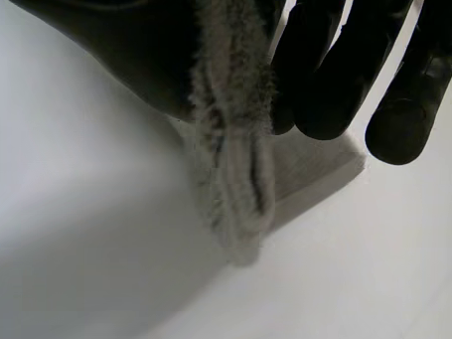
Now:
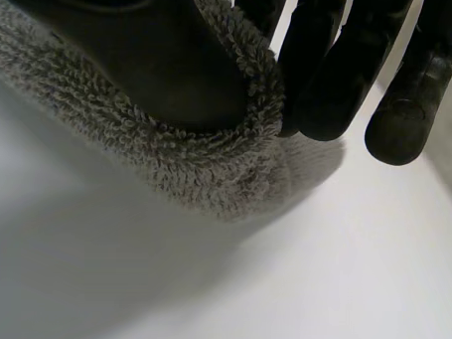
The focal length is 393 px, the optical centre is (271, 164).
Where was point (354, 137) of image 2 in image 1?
hidden
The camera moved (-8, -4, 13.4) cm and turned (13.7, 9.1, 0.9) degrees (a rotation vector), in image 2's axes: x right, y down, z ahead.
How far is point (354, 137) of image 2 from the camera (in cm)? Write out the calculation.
Same point in image 1: hidden, so can't triangulate
Depth by eye: about 49.6 cm
